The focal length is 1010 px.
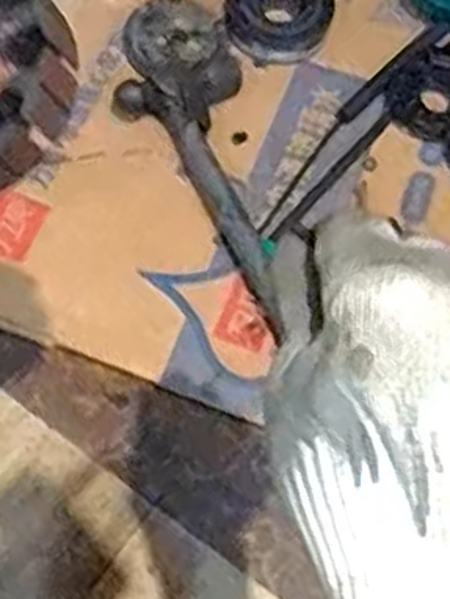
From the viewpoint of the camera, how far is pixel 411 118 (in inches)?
38.21

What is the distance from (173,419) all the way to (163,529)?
3.42 inches

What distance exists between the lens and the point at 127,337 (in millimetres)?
862

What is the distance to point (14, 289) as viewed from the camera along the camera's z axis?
86.6 cm

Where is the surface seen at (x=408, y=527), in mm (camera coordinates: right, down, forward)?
(47, 59, 269)

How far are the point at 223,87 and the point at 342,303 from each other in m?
0.705

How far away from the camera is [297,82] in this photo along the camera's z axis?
98.1 cm

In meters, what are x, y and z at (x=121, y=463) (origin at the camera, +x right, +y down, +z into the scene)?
(-0.083, 0.131, 0.824)

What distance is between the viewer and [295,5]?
3.245 feet

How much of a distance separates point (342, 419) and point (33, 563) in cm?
56.7

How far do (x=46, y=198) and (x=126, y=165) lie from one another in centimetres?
8.0

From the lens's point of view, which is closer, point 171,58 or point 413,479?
point 413,479

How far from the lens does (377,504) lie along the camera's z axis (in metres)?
0.271

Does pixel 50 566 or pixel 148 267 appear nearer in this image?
pixel 50 566

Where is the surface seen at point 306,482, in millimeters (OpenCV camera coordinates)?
(22, 50, 283)

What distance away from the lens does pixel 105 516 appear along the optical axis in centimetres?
80.7

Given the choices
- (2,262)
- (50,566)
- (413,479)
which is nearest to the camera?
(413,479)

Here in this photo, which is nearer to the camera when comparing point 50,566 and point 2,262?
point 50,566

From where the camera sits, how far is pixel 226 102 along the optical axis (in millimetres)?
953

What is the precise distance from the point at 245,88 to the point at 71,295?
27.1 cm

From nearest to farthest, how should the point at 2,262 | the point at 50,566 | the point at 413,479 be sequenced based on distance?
the point at 413,479
the point at 50,566
the point at 2,262

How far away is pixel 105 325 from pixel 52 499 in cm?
15.0

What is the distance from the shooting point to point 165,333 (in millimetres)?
866
